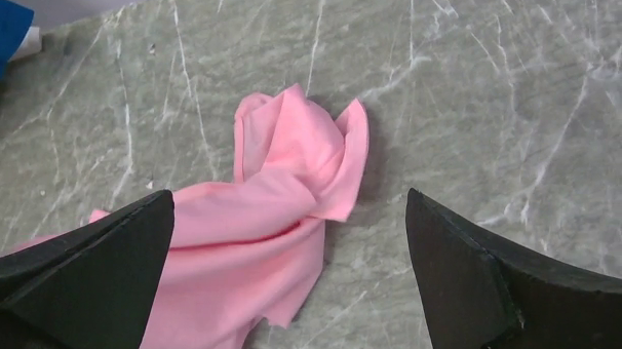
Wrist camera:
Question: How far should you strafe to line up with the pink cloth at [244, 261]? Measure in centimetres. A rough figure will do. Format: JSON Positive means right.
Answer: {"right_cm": -5}

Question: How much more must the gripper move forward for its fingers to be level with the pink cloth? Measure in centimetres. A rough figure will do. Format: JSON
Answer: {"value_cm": 9}

